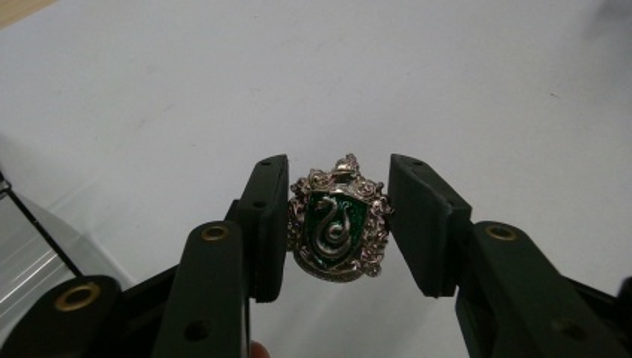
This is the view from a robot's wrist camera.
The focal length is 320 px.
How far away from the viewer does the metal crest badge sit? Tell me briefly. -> About 9.0 cm from the camera.
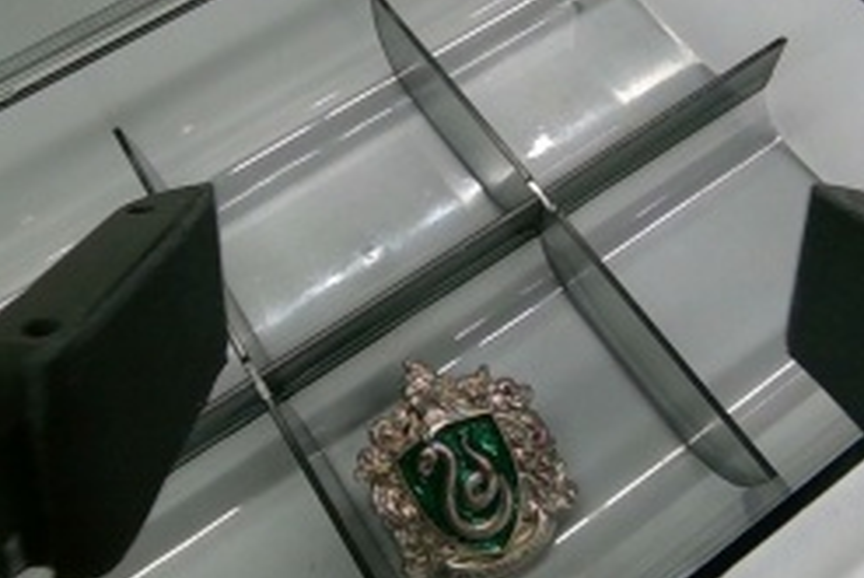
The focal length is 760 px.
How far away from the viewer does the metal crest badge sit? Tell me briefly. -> About 13.3 cm from the camera.
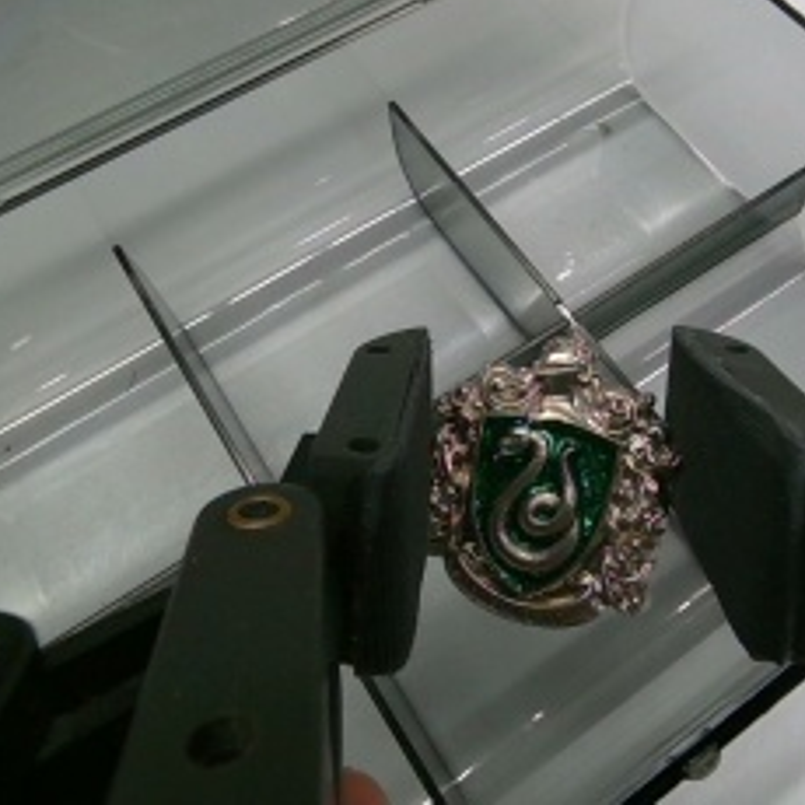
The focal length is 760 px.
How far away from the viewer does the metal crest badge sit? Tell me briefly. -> About 9.0 cm from the camera.
